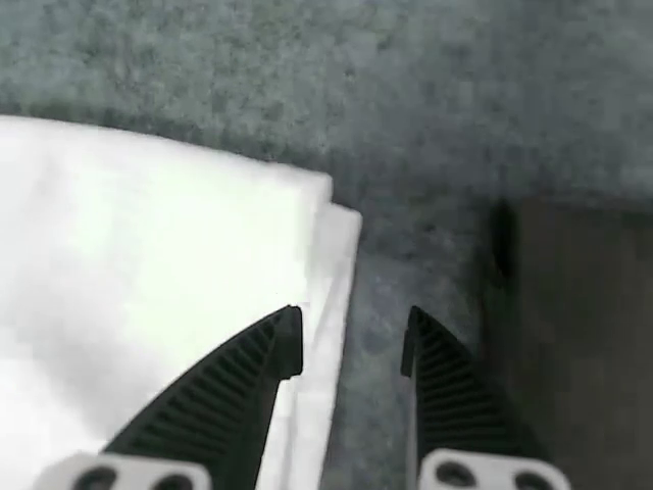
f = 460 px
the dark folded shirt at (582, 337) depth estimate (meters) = 0.152
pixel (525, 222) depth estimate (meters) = 0.148
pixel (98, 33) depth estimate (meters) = 0.151
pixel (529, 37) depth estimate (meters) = 0.155
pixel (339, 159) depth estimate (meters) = 0.159
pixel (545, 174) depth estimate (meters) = 0.162
